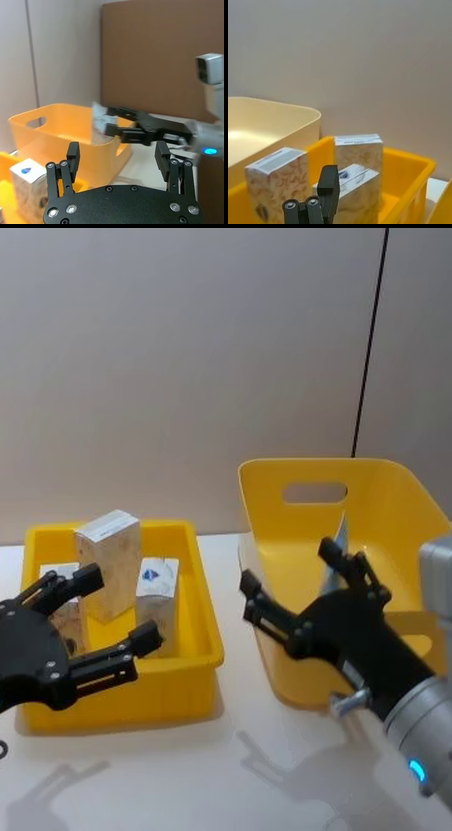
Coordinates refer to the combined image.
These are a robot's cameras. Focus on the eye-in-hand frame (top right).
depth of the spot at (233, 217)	353 millimeters.
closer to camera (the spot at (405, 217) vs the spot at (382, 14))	The spot at (405, 217).
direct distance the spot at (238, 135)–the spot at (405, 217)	443 millimeters.
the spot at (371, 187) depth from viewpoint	311 millimeters.
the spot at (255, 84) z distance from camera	680 millimeters.
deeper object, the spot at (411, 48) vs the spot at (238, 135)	The spot at (238, 135).
